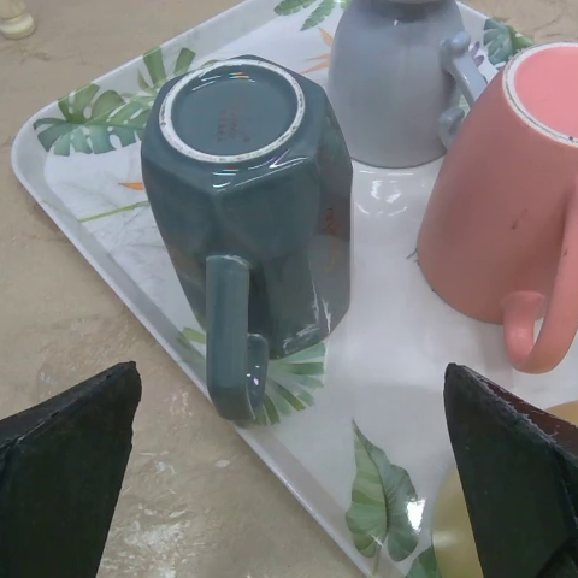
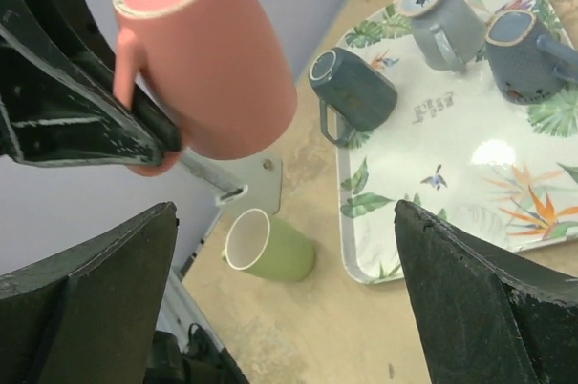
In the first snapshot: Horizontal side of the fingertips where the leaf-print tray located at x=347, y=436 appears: right
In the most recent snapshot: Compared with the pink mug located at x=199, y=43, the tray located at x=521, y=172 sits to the right in the photo.
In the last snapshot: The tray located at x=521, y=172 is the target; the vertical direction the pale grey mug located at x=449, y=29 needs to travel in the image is down.
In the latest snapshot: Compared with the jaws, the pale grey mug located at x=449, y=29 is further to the right in the image.
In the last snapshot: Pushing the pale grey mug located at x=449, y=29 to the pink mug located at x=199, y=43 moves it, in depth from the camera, closer
